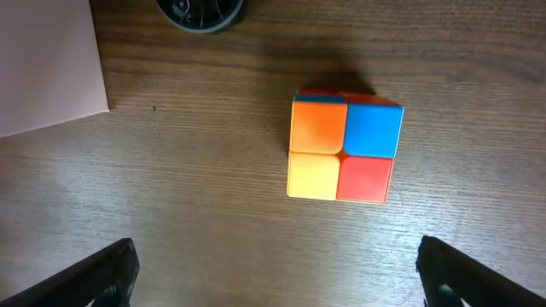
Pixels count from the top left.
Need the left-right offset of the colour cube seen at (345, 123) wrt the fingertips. Right by 3.5cm
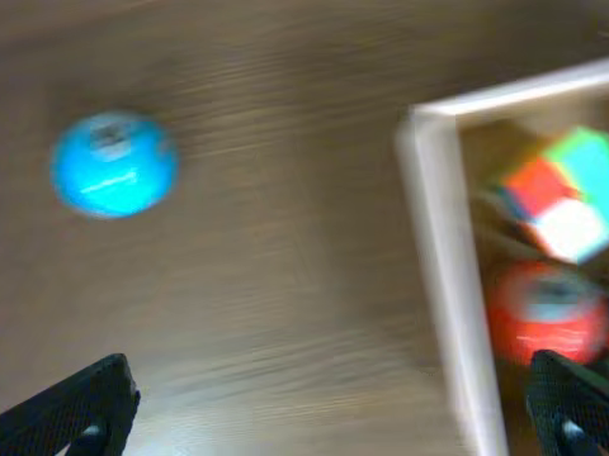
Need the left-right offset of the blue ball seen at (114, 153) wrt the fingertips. Left by 12.2cm
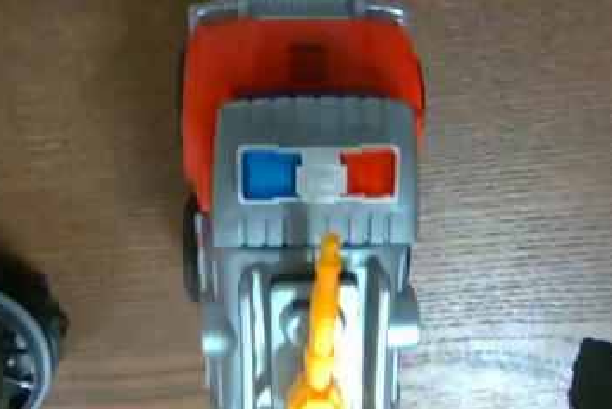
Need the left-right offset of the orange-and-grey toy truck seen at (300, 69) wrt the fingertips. Right by 0.6cm
